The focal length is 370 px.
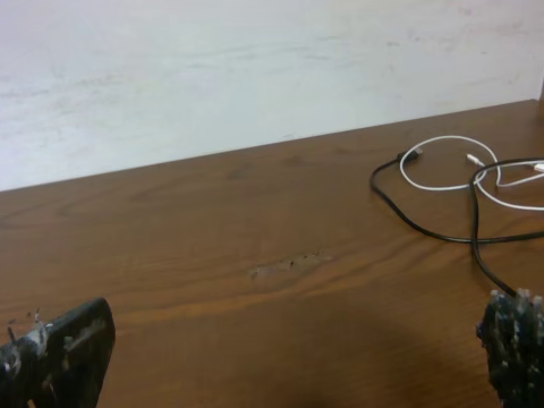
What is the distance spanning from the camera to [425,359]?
0.825 ft

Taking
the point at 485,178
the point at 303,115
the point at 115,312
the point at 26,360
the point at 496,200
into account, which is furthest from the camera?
the point at 303,115

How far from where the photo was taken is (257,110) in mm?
587

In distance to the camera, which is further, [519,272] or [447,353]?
[519,272]

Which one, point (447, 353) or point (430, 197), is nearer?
point (447, 353)

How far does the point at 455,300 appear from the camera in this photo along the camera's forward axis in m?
0.288

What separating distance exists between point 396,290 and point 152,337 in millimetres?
207

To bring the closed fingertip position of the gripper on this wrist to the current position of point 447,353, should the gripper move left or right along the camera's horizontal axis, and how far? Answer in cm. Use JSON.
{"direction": "right", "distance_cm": 11.9}

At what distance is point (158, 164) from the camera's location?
0.601 metres

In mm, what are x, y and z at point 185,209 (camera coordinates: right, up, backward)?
(-108, -6, -469)

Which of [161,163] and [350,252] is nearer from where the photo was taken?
[350,252]

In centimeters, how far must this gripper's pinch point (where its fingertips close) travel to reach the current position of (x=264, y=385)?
18.5

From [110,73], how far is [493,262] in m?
0.539

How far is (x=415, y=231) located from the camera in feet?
1.202

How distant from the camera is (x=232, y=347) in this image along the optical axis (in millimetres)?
287

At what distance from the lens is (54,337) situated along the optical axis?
80 millimetres

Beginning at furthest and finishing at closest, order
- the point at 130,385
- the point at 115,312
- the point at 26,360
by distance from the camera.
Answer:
the point at 115,312 → the point at 130,385 → the point at 26,360

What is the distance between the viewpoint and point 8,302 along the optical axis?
371 mm

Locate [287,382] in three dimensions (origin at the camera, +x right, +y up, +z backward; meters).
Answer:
(0.011, -0.124, -0.255)

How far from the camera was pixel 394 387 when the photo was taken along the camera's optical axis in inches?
9.42

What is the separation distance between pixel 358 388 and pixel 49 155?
1.862 ft

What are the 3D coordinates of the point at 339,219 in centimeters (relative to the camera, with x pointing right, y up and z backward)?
(7.5, -1.7, -40.4)

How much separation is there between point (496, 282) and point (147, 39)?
0.517 meters

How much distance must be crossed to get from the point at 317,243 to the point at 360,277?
64 mm

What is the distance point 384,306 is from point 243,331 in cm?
11.6

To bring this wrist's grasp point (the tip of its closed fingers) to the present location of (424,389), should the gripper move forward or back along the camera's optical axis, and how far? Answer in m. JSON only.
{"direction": "forward", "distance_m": 0.140}

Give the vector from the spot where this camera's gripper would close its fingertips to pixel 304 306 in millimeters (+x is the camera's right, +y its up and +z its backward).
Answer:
(23, -52, -214)
